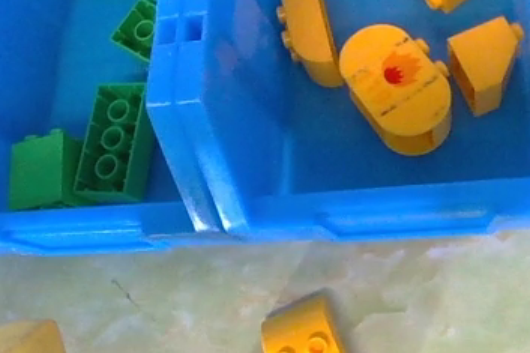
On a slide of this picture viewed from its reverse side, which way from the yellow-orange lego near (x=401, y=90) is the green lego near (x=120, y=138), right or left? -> right
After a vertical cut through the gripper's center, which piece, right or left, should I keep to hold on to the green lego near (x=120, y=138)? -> left
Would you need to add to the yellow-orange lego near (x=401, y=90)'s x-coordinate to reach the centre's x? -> no
